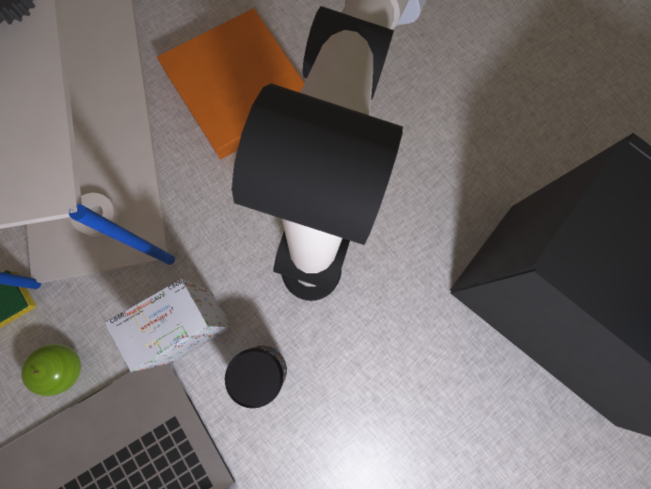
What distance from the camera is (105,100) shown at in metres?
0.733

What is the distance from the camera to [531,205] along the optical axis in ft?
2.035

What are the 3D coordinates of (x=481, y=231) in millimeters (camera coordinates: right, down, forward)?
(258, -22, 728)

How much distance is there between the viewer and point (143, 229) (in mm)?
696

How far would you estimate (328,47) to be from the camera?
0.382 meters

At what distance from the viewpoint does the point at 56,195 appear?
0.424 m

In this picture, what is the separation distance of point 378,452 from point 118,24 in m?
0.804

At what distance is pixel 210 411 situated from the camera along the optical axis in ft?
2.163

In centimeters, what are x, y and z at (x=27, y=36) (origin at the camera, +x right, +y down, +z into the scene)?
(-29.2, -20.4, 45.3)

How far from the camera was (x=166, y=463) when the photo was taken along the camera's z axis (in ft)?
2.074

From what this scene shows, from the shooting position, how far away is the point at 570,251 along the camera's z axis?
44.8 centimetres

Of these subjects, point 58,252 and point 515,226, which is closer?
point 515,226

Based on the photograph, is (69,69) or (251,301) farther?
(69,69)

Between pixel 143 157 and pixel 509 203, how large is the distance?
1.972 ft

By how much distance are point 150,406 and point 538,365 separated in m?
0.591

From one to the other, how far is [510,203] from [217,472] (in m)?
0.616

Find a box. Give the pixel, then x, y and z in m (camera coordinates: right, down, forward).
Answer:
(228, 75), at (-0.154, -0.268, 0.720)

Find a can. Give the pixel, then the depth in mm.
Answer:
(255, 376), 566 mm
